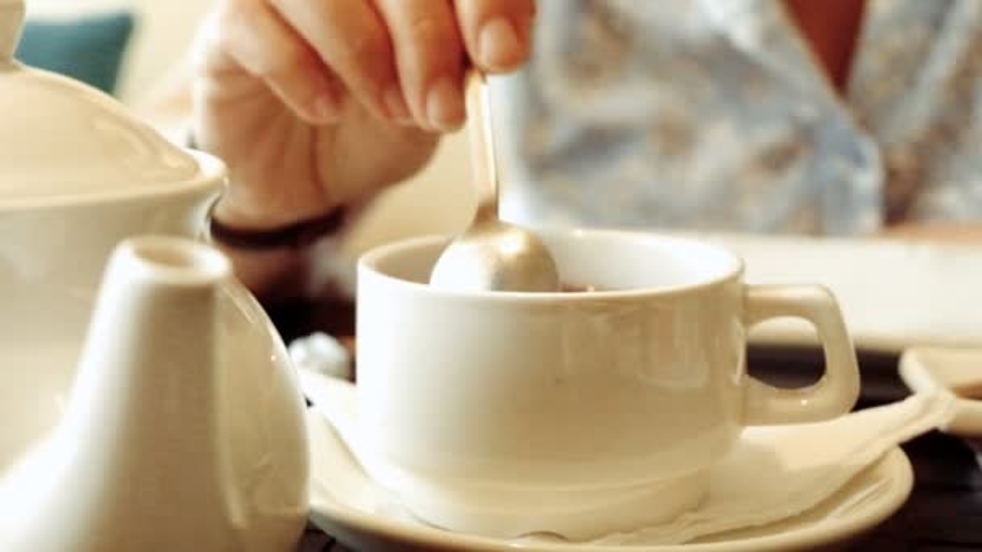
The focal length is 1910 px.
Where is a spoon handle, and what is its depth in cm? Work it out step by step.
Location: (482, 146)
Edges: (475, 70), (488, 218)
Apparent size = √((488 - 475)² + (218 - 70)²) = 149 px
Physical size ≈ 3.7 cm
Distance = focal length · physical size / apparent size = 1910 · 3.7 / 149 = 47.4 cm
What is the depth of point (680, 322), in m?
0.400
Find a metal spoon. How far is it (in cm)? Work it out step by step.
Location: (486, 231)
Edges: (470, 71), (501, 289)
Apparent size = √((501 - 470)² + (289 - 71)²) = 220 px
Physical size ≈ 5.0 cm
Distance = focal length · physical size / apparent size = 1910 · 5.0 / 220 = 43.4 cm
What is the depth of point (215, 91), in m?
0.630
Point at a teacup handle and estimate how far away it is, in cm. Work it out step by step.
Location: (832, 344)
Edges: (797, 286), (808, 420)
Apparent size = √((808 - 797)² + (420 - 286)²) = 134 px
Physical size ≈ 3.0 cm
Distance = focal length · physical size / apparent size = 1910 · 3.0 / 134 = 42.8 cm
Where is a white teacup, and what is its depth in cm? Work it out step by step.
Location: (575, 381)
Edges: (362, 405), (851, 352)
Apparent size = √((851 - 362)² + (405 - 352)²) = 492 px
Physical size ≈ 10.3 cm
Distance = focal length · physical size / apparent size = 1910 · 10.3 / 492 = 40.0 cm
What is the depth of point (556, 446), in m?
0.394
